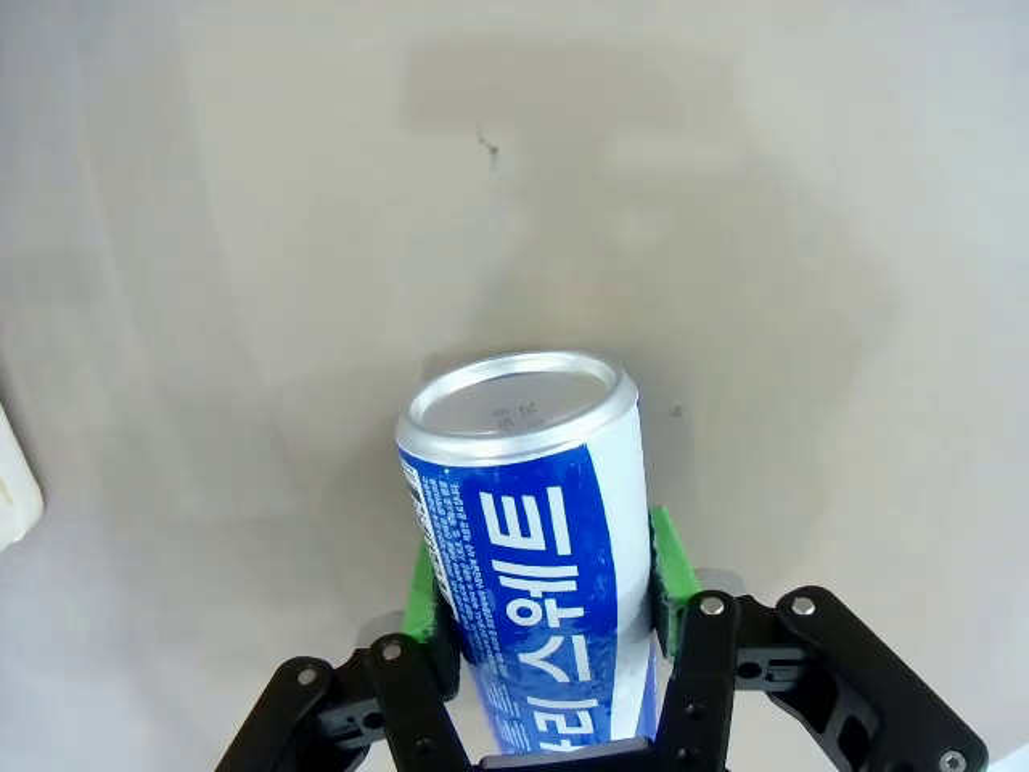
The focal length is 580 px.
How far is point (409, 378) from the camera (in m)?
0.146
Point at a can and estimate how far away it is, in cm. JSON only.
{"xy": [520, 443], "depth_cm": 10.0}
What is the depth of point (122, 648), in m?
0.189
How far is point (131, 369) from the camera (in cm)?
14.5
